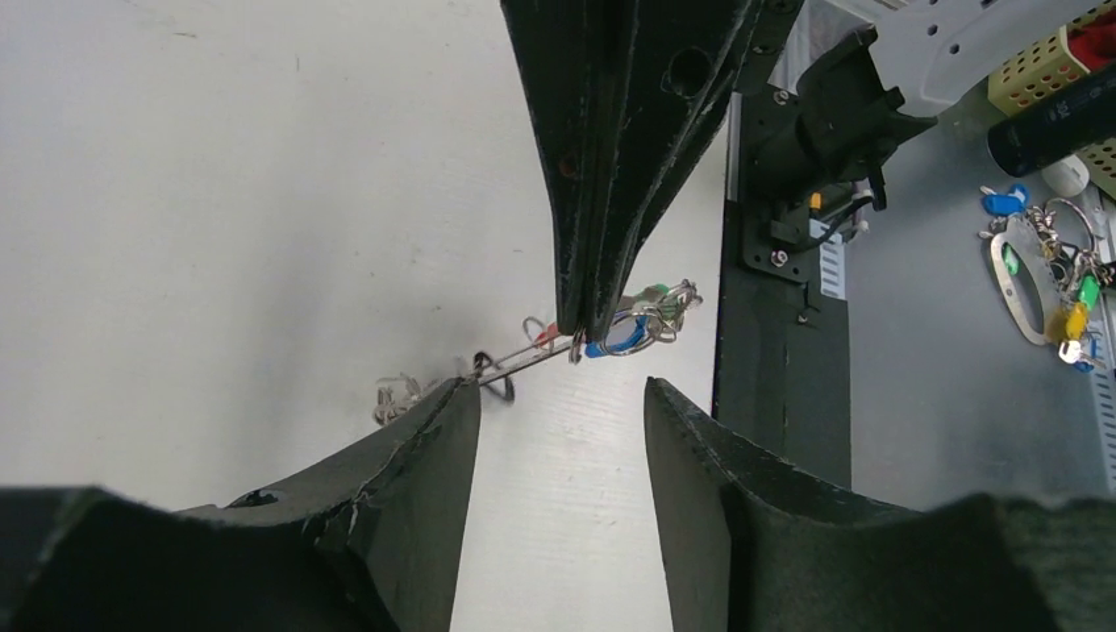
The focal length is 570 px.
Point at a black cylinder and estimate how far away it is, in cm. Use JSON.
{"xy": [1067, 121], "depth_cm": 57.5}
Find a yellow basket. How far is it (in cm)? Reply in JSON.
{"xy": [1044, 69], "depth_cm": 60.4}
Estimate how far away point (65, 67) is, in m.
0.343
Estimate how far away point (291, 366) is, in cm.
34.2
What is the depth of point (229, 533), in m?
0.043
